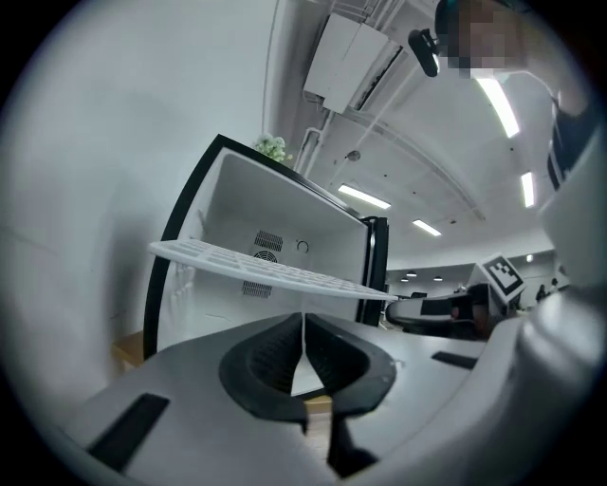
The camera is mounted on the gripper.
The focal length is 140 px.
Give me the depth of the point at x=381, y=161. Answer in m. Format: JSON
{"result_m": 2.60}
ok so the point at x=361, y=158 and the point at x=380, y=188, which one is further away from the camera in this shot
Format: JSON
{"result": "point at x=380, y=188"}
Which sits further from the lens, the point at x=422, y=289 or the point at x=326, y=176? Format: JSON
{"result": "point at x=422, y=289"}
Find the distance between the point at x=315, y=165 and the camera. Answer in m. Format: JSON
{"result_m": 3.22}
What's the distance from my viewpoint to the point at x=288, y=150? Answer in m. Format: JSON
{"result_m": 2.83}
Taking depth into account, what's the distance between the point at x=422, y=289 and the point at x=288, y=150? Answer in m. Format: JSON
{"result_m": 6.28}
